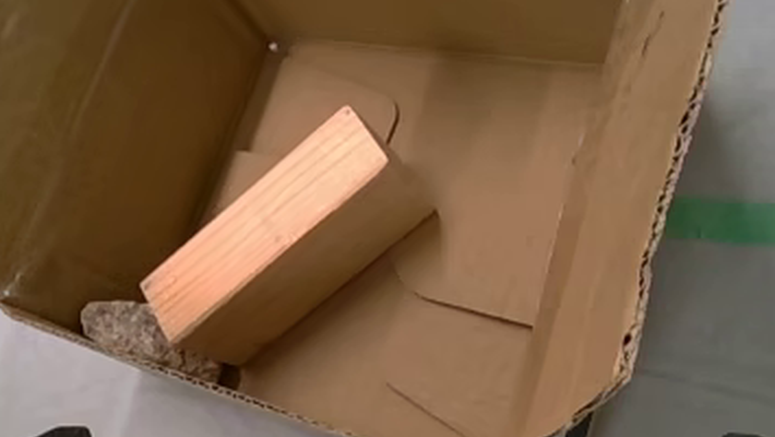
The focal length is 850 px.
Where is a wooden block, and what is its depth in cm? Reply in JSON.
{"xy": [339, 199], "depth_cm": 34.6}
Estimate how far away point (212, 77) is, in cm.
44.1
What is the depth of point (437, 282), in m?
0.38
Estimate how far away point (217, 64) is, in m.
0.44
